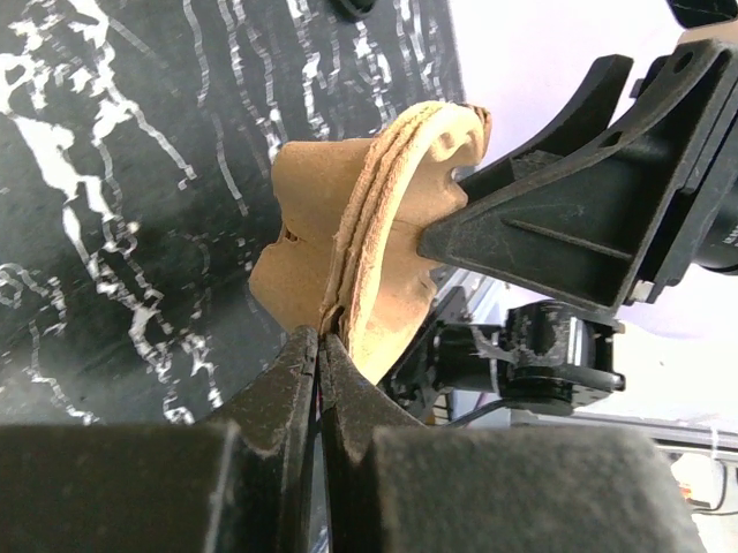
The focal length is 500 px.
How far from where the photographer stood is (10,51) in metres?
0.162

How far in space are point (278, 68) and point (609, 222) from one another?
0.204m

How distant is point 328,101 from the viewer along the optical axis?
13.57 inches

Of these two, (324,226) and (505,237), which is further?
(505,237)

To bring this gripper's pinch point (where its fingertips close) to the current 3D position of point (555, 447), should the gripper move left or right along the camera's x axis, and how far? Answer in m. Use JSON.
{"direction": "right", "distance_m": 0.028}

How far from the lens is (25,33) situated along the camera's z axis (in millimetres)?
167

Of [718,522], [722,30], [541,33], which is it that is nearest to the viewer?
[722,30]

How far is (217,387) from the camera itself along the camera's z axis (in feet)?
0.791

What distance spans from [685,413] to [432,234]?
1.071ft

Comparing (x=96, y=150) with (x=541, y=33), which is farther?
(x=541, y=33)

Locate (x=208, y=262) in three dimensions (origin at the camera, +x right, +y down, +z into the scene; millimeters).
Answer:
(-79, -7, 239)

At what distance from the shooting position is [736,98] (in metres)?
0.177

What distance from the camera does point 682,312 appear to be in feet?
2.135

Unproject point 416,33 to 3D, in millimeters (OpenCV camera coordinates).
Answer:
(46, -237, 492)

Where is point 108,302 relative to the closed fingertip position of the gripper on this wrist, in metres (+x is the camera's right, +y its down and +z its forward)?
(-0.088, -0.009, 0.042)

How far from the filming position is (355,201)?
14.0 cm

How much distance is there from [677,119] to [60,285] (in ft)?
0.758

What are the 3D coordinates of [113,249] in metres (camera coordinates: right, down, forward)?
(-0.104, -0.011, 0.194)

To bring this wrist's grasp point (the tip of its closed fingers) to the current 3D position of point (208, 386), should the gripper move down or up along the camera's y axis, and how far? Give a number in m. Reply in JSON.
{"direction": "down", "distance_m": 0.034}

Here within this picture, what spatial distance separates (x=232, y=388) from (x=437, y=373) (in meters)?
0.257

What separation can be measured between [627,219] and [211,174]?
186 mm

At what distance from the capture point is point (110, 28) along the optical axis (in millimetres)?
196

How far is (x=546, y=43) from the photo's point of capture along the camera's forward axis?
0.595 m

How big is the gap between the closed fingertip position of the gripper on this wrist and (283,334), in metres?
0.146

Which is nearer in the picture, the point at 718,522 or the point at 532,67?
the point at 532,67

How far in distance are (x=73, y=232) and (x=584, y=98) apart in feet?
0.762

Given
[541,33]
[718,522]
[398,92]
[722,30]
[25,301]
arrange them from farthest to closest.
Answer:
[718,522] > [541,33] > [398,92] > [722,30] > [25,301]
